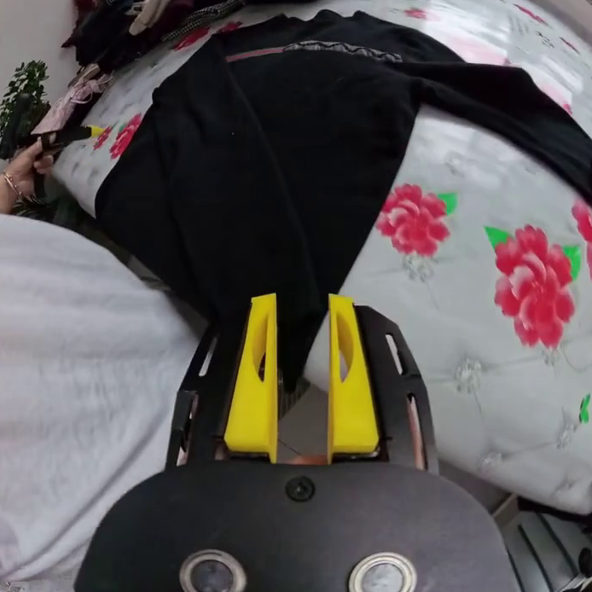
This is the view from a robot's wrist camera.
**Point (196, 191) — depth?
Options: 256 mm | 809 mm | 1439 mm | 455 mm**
256 mm

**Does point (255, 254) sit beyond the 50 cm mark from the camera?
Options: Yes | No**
No

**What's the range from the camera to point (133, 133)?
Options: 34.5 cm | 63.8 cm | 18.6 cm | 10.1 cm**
34.5 cm

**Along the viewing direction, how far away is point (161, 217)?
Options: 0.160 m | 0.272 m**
0.272 m

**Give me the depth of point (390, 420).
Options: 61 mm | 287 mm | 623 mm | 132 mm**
61 mm

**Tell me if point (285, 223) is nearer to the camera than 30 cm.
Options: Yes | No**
Yes

